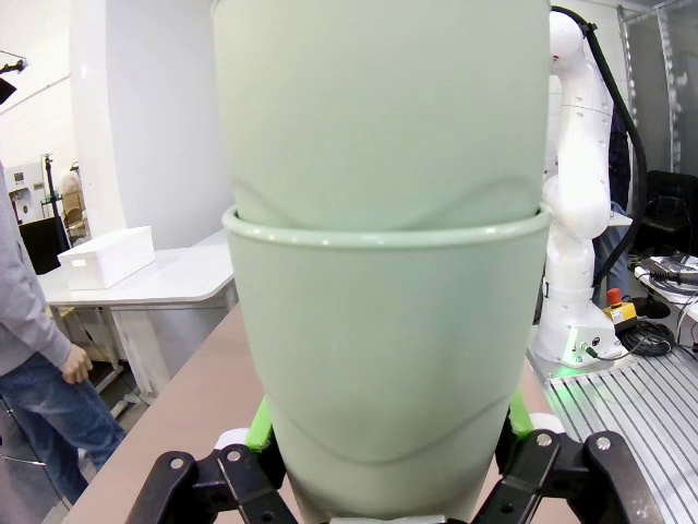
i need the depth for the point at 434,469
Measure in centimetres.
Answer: Roughly 8.6 cm.
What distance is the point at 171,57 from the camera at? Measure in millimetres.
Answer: Roughly 2115 mm.
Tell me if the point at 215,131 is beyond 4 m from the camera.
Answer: no
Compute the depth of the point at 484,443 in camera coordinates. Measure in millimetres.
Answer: I'd estimate 90 mm.
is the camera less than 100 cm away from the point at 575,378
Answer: yes
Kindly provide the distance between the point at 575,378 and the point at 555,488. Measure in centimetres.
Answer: Approximately 77.2 cm.
